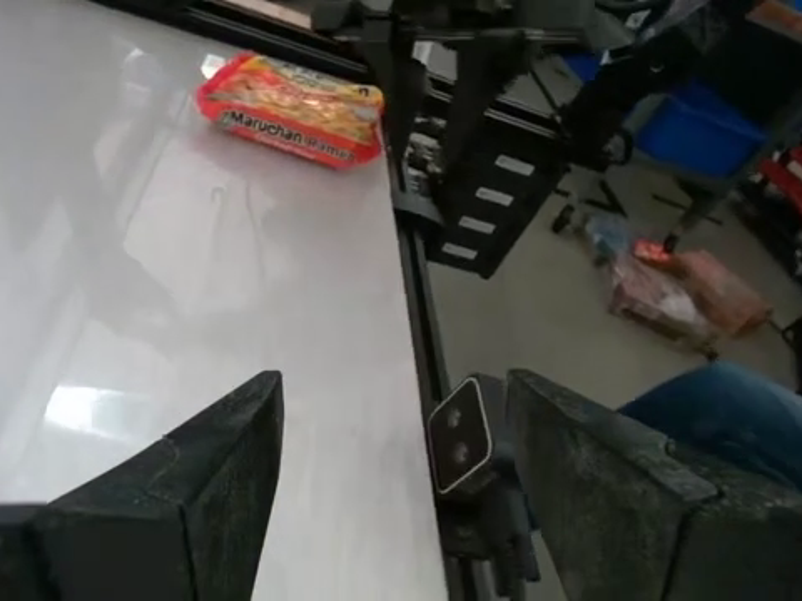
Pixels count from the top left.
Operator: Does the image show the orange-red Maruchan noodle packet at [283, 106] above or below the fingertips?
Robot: The orange-red Maruchan noodle packet at [283, 106] appears above the fingertips in the image.
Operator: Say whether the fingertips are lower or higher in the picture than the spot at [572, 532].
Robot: In the picture, the fingertips appear higher than the spot at [572, 532].
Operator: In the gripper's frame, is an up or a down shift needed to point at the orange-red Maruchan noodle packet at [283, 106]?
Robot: It's up.
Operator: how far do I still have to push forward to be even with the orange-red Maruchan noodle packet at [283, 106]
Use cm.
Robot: Looks like 31.8cm.
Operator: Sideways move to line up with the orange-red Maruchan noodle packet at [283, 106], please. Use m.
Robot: 0.056m to the left.
